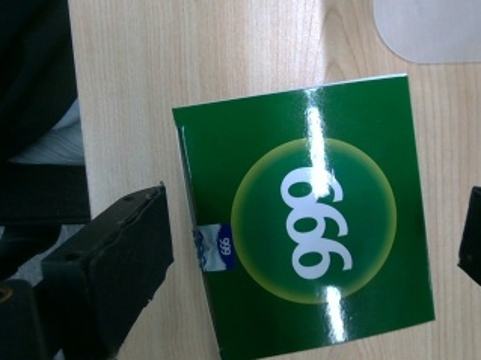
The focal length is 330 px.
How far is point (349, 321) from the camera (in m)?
0.113
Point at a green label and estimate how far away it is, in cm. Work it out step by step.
Position in the image: (314, 247)
Edges: (232, 220), (395, 220)
Size in pixels = 395 - 232 = 163 px
Physical size ≈ 5.5 cm
Depth = focal length * physical size / size in pixels = 330 * 5.5 / 163 = 11.1 cm
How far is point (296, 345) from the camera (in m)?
0.113
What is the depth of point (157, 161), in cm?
17.3
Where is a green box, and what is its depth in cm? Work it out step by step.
Position in the image: (300, 155)
Edges: (194, 236), (421, 201)
Size in pixels = sqrt((421 - 194)^2 + (236 - 201)^2) = 230 px
Physical size ≈ 7.6 cm
Depth = focal length * physical size / size in pixels = 330 * 7.6 / 230 = 10.9 cm
